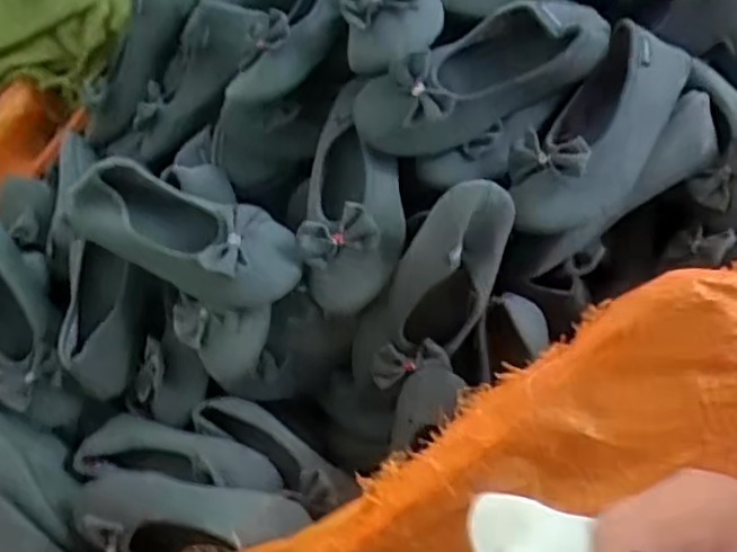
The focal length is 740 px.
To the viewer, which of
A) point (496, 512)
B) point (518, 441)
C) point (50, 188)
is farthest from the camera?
point (50, 188)

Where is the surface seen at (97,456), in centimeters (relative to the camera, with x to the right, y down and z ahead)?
(-28.1, 18.7, 76.4)

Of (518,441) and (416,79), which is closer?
(518,441)

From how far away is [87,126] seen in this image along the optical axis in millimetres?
1036

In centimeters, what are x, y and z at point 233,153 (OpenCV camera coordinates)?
(-15.3, -13.9, 83.6)

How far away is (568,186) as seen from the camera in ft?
2.102

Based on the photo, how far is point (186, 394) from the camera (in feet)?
2.479

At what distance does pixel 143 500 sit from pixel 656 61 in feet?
2.054

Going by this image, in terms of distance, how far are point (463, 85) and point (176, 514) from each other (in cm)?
48.2

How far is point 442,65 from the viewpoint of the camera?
741 mm

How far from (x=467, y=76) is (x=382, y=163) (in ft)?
0.409

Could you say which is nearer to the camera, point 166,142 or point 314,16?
point 314,16

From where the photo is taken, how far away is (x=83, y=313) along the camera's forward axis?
77.1 centimetres

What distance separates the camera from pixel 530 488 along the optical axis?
588mm

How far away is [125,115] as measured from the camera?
102.4 cm

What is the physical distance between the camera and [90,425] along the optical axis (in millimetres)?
830

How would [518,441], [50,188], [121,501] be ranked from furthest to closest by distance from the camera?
[50,188], [121,501], [518,441]

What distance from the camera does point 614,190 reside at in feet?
2.174

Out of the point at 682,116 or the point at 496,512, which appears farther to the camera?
the point at 682,116

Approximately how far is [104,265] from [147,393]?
0.461 ft

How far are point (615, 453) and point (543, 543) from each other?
216mm

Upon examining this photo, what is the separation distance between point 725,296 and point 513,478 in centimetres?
21.1

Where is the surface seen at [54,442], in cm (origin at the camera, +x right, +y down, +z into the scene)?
(-33.7, 17.8, 79.1)
